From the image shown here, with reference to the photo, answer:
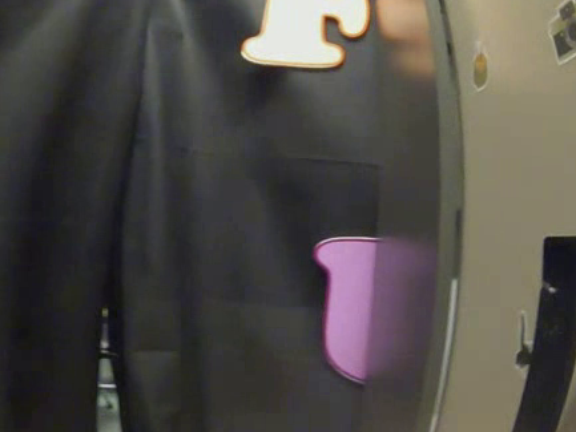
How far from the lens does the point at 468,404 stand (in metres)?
0.288

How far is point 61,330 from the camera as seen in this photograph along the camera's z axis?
1.509ft

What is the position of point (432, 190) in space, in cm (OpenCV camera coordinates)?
(13.5, -2.9, 38.1)

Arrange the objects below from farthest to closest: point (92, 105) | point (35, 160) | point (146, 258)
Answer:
point (146, 258), point (92, 105), point (35, 160)

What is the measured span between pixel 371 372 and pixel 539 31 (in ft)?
1.898

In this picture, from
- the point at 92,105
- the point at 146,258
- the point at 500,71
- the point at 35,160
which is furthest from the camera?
the point at 146,258

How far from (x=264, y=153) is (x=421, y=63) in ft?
1.185

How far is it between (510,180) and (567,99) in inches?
3.55

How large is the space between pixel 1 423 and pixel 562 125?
556 mm

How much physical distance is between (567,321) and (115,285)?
646 millimetres

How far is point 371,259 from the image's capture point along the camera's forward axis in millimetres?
704

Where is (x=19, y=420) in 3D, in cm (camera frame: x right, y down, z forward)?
(-29.8, 25.0, 34.9)

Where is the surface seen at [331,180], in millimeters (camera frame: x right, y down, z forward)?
(75, -70, 719)

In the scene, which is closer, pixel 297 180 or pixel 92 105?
pixel 92 105

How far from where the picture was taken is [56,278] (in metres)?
0.456

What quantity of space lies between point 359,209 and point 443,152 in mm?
361

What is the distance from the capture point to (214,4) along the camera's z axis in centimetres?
72.9

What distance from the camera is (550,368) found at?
0.132 meters

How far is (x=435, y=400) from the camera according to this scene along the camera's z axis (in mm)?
337

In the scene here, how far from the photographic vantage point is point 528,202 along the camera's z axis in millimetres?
240

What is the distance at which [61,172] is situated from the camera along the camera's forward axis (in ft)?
1.532

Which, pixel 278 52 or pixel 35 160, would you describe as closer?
pixel 35 160

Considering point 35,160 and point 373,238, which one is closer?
point 35,160
